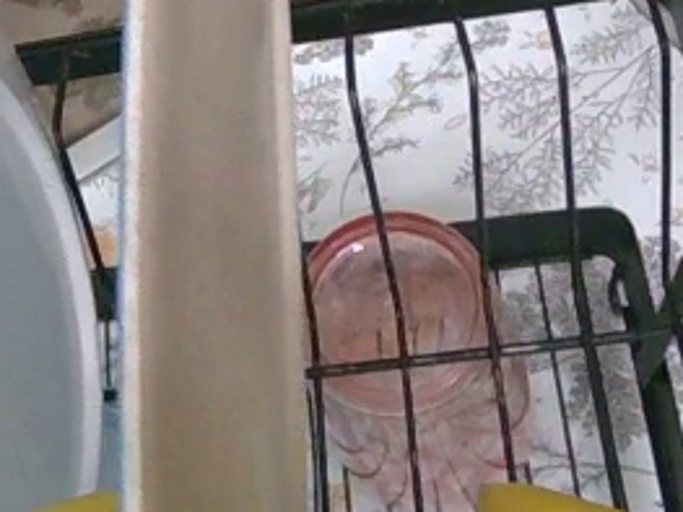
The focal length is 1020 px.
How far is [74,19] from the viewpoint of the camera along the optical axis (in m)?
0.482

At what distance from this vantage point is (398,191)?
0.493m

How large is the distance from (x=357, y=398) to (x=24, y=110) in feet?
0.449

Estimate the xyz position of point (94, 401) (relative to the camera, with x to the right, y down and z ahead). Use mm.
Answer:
(-54, 32, 225)

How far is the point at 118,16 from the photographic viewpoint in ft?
1.641

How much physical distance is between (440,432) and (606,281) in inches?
4.26

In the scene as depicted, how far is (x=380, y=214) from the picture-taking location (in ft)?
1.009

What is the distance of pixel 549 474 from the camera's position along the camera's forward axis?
0.435 m

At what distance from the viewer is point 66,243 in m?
0.218

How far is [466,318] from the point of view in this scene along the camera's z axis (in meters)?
0.299

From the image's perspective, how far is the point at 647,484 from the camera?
1.403 ft

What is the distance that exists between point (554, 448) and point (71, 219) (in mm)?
277

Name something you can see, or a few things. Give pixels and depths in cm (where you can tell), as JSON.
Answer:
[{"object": "translucent pink cup", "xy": [419, 331], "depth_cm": 30.6}, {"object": "round white plate", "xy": [214, 178]}]

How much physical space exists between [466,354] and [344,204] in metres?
0.233

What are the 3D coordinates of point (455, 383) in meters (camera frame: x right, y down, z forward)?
(0.032, 0.035, 0.291)
